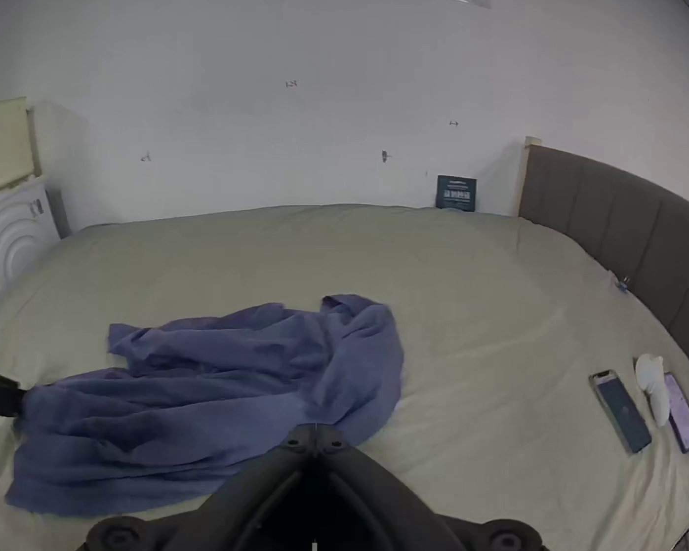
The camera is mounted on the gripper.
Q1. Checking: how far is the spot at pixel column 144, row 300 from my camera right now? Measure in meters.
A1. 0.438

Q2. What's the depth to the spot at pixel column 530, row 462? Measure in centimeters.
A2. 21.3

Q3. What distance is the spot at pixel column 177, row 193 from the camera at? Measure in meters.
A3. 1.009

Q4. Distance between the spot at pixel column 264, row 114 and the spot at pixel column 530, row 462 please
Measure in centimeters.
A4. 116.1

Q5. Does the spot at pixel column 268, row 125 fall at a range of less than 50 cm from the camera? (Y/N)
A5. N

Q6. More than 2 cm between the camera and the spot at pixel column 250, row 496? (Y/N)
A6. Y

